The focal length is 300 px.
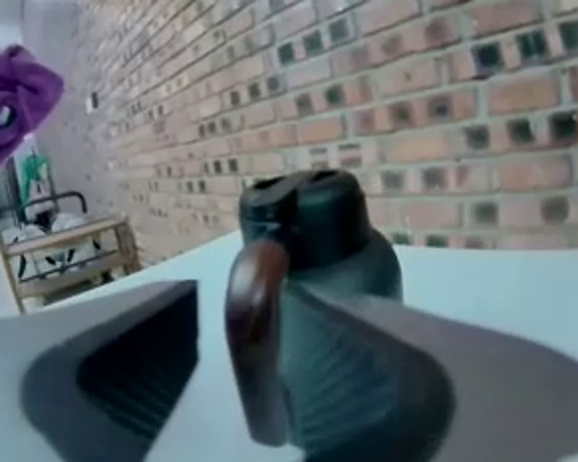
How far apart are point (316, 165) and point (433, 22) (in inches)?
14.04

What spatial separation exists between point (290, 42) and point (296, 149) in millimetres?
238

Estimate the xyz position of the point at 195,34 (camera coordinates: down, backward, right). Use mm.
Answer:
(-569, -717, -267)

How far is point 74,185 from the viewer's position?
257.9 centimetres

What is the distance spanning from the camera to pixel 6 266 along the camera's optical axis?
1.061 m

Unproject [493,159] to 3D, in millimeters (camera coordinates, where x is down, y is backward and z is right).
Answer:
(-91, -421, 319)

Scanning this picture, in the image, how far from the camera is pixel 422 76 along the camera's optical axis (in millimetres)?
432

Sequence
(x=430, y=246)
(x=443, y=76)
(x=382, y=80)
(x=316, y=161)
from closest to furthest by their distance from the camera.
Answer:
(x=443, y=76), (x=382, y=80), (x=430, y=246), (x=316, y=161)

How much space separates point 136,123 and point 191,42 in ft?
1.907

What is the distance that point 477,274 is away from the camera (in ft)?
1.421

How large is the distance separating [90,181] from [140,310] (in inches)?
96.89

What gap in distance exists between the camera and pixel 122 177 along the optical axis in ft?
4.793

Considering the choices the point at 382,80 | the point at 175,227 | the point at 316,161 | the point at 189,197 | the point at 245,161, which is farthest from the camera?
the point at 175,227

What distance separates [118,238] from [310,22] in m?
1.573

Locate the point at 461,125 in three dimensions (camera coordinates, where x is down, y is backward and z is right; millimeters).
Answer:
(-149, -430, 277)

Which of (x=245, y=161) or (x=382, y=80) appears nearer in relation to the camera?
(x=382, y=80)

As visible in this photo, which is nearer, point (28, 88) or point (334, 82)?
point (28, 88)

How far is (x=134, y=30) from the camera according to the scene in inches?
36.79

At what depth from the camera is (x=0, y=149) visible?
0.654 ft

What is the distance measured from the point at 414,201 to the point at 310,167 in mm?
228

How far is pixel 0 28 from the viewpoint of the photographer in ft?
8.631

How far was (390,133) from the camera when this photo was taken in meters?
0.509

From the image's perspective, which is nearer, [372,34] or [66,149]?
[372,34]
